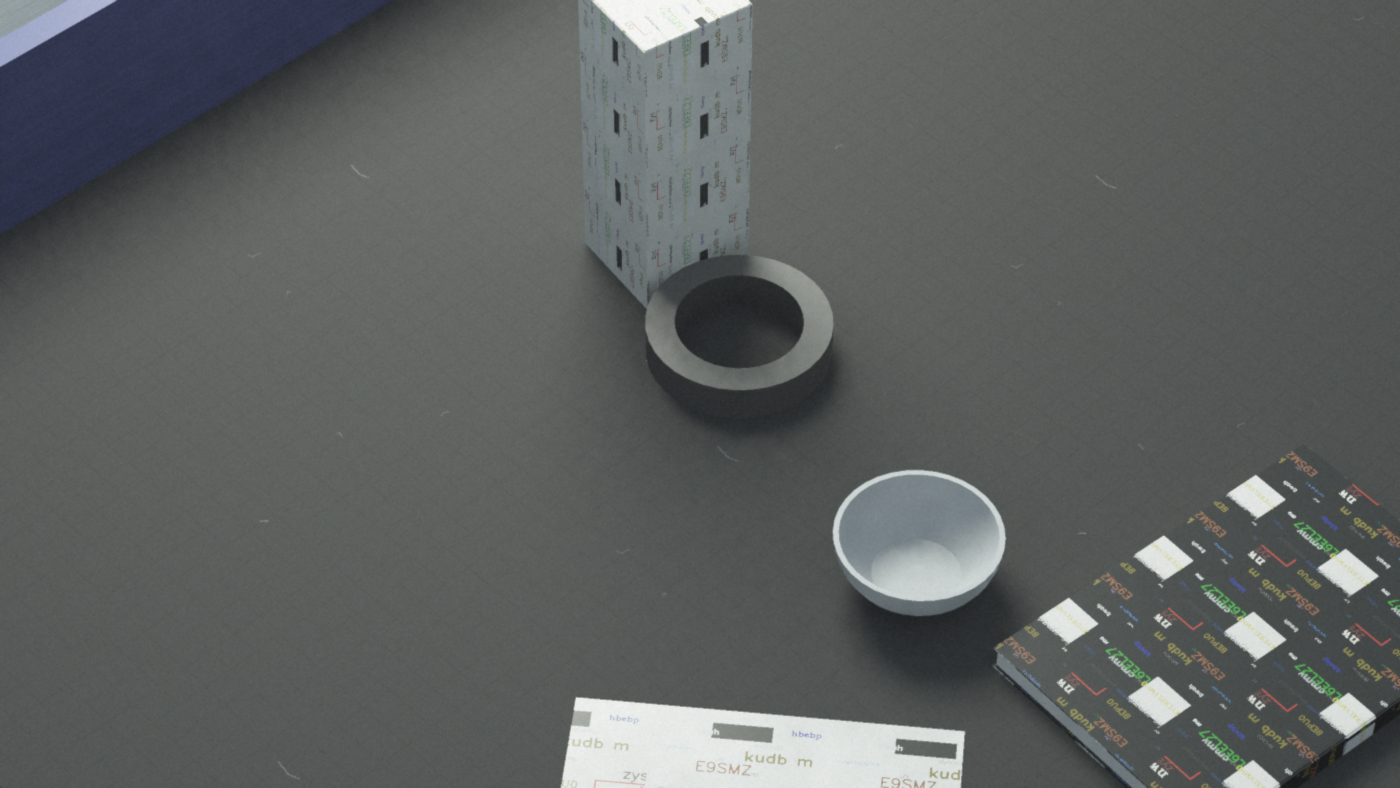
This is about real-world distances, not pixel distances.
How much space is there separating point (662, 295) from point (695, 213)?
0.171 feet

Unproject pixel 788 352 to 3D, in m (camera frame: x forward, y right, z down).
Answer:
(2.082, 0.051, -0.024)

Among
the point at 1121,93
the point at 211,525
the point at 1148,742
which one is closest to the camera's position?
the point at 1148,742

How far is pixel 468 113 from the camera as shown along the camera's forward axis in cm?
225.6

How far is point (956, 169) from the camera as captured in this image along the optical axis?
2.22m

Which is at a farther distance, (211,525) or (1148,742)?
(211,525)

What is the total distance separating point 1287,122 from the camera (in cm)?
225.2

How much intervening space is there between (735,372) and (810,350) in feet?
0.15

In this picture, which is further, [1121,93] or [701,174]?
[1121,93]

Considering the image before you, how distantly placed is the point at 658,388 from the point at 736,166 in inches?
5.43

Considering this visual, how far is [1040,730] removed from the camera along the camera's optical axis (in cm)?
192.4

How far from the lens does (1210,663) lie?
6.352 ft

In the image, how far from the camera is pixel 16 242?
2.18 meters

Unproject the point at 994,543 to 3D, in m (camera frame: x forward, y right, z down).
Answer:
(1.980, 0.163, 0.083)

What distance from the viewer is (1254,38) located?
230.6cm

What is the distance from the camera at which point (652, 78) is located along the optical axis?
78.98 inches

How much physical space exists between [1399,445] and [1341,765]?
0.24 metres
